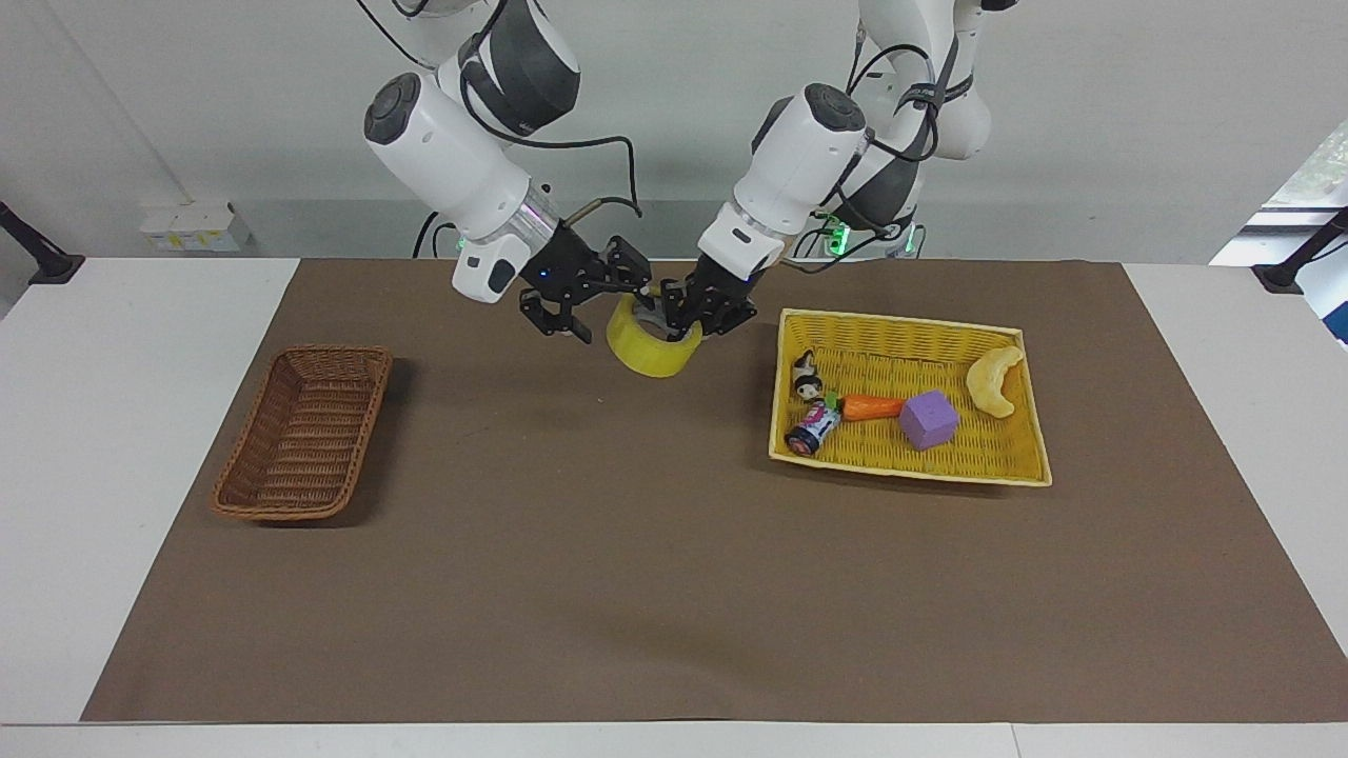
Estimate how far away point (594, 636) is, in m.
0.829
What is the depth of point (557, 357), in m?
1.108
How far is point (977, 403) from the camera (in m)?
1.033
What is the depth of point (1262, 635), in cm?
85.3
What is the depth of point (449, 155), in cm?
54.1
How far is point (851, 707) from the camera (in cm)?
78.8
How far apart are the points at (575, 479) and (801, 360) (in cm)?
41.3
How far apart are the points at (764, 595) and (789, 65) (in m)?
1.294
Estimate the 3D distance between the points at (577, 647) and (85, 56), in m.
1.814
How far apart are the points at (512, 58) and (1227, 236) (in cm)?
243.3
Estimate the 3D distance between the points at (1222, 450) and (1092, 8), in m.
1.077
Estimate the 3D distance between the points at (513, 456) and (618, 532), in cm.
20.8
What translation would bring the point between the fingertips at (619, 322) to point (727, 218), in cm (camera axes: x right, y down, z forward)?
12.2, -10.1, -10.1
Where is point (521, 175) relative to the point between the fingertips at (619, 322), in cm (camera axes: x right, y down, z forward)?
-7.3, -11.7, -19.3
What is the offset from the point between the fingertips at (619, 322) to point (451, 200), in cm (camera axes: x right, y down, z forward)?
-13.0, -8.9, -21.3
